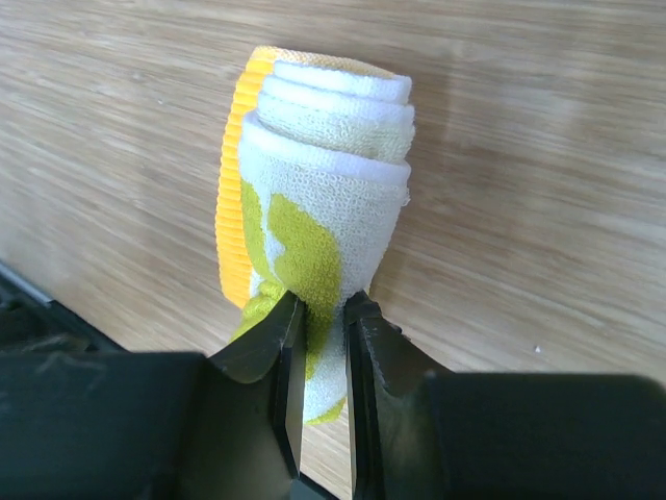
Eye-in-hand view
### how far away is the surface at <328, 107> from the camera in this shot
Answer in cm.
10.3 centimetres

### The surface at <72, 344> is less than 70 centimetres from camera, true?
Yes

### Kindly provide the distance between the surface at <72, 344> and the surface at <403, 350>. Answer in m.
0.346 metres

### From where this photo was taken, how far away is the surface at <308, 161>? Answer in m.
0.105 metres

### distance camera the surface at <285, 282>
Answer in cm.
12.4 centimetres

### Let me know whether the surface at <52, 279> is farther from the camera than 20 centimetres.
Yes

